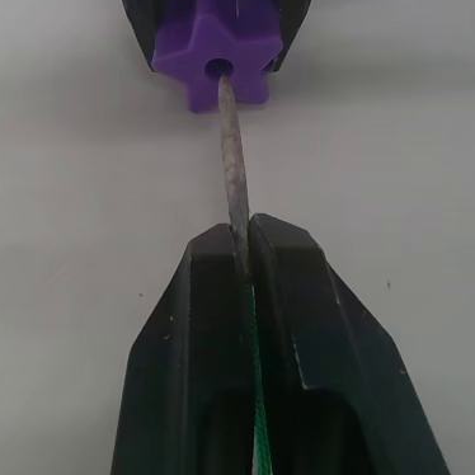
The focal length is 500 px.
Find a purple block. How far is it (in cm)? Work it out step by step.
Location: (219, 29)
Edge pixels: (162, 22), (280, 49)
Size in the image = √((280 − 162)² + (49 − 22)²) = 121 px
True size ≈ 3.2 cm
Depth = focal length × true size / size in the image = 500 × 3.2 / 121 = 13.2 cm
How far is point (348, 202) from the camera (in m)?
0.122
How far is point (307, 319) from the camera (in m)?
0.066
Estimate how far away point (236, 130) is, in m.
0.125
